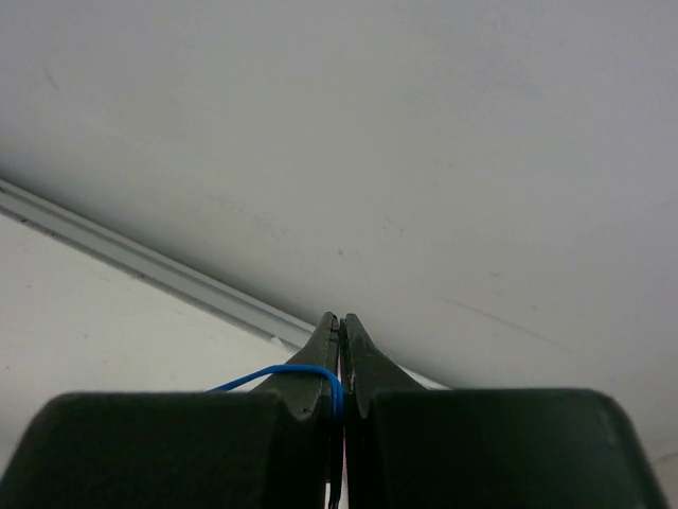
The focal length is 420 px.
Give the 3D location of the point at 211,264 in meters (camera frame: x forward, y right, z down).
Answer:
(0.625, -0.200, 0.011)

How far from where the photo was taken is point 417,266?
1.580 feet

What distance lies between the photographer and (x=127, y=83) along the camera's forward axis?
0.442m

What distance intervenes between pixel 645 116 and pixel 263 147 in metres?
0.335

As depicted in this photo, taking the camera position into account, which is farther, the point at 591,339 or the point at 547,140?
the point at 591,339

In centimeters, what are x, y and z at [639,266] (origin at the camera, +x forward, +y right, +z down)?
(38.1, 27.3, 0.9)

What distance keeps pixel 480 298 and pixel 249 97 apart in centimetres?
33.2

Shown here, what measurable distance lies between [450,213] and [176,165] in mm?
332

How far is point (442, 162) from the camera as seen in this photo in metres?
0.378

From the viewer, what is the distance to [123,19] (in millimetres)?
389

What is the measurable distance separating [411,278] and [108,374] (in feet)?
1.252

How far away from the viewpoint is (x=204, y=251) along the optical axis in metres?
0.611

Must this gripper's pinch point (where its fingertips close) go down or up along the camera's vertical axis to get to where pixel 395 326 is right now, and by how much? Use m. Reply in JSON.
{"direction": "down", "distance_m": 0.071}

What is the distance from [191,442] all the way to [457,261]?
1.461 ft

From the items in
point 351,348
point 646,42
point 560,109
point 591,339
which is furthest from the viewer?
point 591,339

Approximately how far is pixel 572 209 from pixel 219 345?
17.33 inches

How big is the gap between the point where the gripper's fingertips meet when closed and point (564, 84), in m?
0.267

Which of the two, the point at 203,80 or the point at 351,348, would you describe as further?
the point at 203,80

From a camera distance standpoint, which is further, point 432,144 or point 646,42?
point 432,144

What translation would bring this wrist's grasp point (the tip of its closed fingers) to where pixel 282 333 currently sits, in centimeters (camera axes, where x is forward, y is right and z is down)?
(44.7, -8.6, 8.5)

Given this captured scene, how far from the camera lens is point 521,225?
15.56 inches

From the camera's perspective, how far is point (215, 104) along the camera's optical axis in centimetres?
42.2

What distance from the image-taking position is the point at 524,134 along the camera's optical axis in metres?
0.335

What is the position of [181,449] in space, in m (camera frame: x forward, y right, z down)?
(0.031, -0.012, 0.015)

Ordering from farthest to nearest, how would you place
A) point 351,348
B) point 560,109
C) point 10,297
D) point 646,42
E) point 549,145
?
point 10,297
point 549,145
point 560,109
point 646,42
point 351,348

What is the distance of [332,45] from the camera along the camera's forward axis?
33.9 centimetres

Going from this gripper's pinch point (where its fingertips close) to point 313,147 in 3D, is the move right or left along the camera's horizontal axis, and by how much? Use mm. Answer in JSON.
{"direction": "left", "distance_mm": 29}
